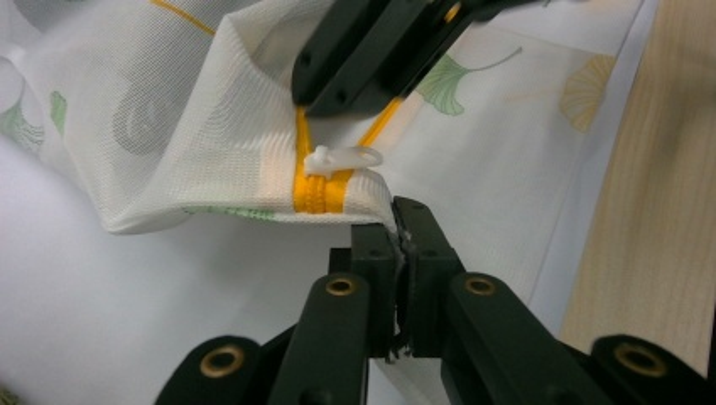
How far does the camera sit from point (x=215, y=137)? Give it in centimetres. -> 8.4 cm
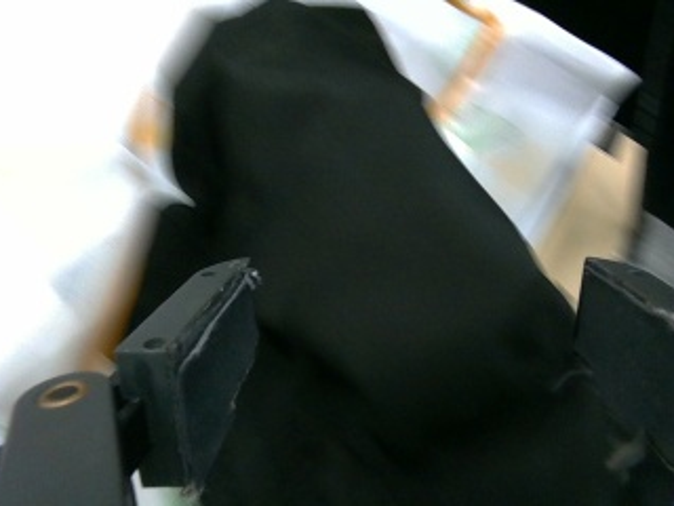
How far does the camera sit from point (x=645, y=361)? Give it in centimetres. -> 7.6 cm
